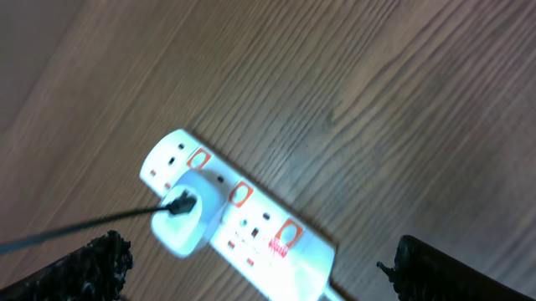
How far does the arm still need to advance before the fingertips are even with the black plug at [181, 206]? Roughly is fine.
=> About 4 inches, forward only.
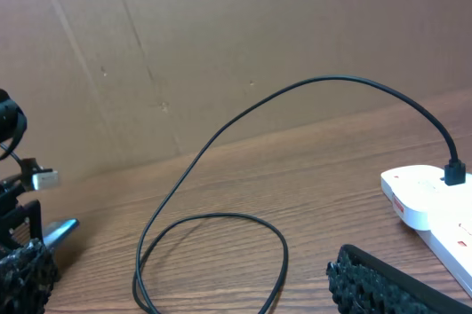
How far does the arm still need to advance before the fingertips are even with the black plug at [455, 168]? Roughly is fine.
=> About 7 inches, forward only.
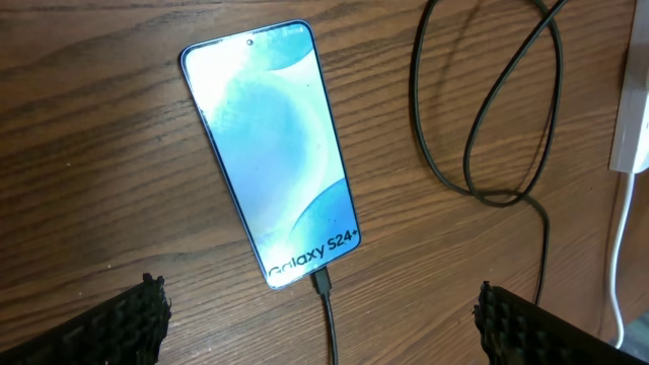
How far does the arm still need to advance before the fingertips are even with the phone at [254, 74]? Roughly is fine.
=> About 5 inches, forward only.
